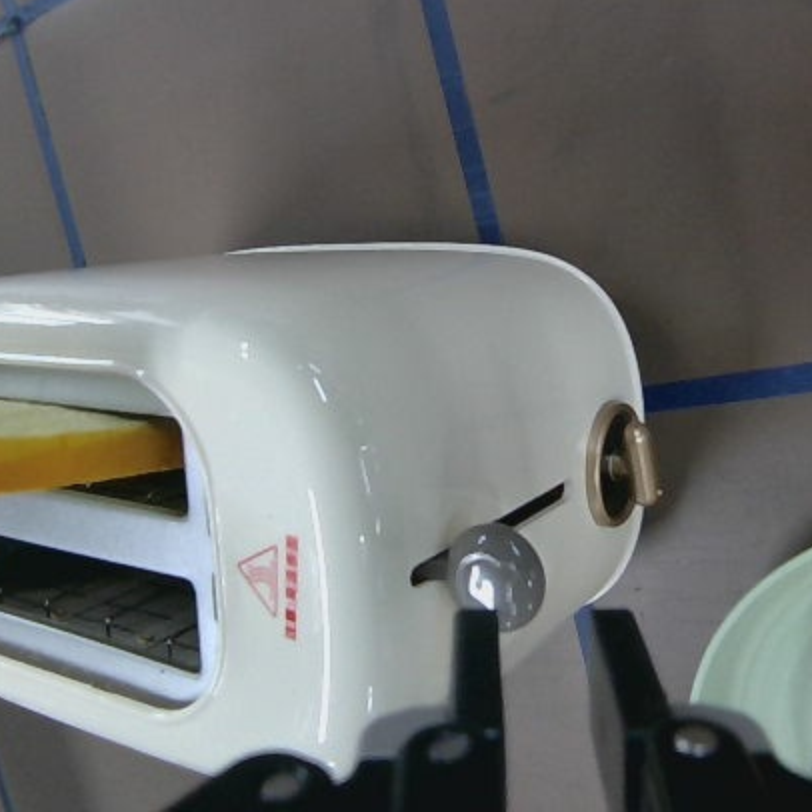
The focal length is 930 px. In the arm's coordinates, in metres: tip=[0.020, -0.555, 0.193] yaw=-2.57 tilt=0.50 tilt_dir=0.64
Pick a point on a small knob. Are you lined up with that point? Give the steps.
Small knob: at (497, 567)
Spot straight below the gripper: (763, 431)
Error right in the picture ~ -0.026 m
Error up in the picture ~ 0.000 m
Picture right, in the arm's axes = (cos(yaw), sin(yaw)) = (cos(-2.57), sin(-2.57)) = (-0.841, -0.541)
Picture up, in the arm's axes = (-sin(yaw), cos(yaw)) = (0.541, -0.841)
Move = error right * picture right + error up * picture up = -0.026 * (-0.841, -0.541) + 0.000 * (0.541, -0.841) = (0.022, 0.014) m
Target = tip + move = (0.020, -0.555) + (0.022, 0.014) = (0.042, -0.541) m
Length of the move = sqrt(0.022**2 + 0.014**2) = 0.026 m
Lined up (within 0.02 m)? 0.026 >= 0.02, so no
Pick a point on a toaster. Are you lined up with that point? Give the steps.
Toaster: at (391, 411)
Spot straight below the gripper: (763, 431)
Error right in the picture ~ -0.050 m
Error up in the picture ~ 0.033 m
Picture right, in the arm's axes = (cos(yaw), sin(yaw)) = (cos(-2.57), sin(-2.57)) = (-0.841, -0.541)
Picture up, in the arm's axes = (-sin(yaw), cos(yaw)) = (0.541, -0.841)
Move = error right * picture right + error up * picture up = -0.050 * (-0.841, -0.541) + 0.033 * (0.541, -0.841) = (0.060, -0.001) m
Target = tip + move = (0.020, -0.555) + (0.060, -0.001) = (0.080, -0.556) m
Length of the move = sqrt(0.060**2 + (-0.001)**2) = 0.060 m
Lined up (within 0.02 m)? 0.060 >= 0.02, so no
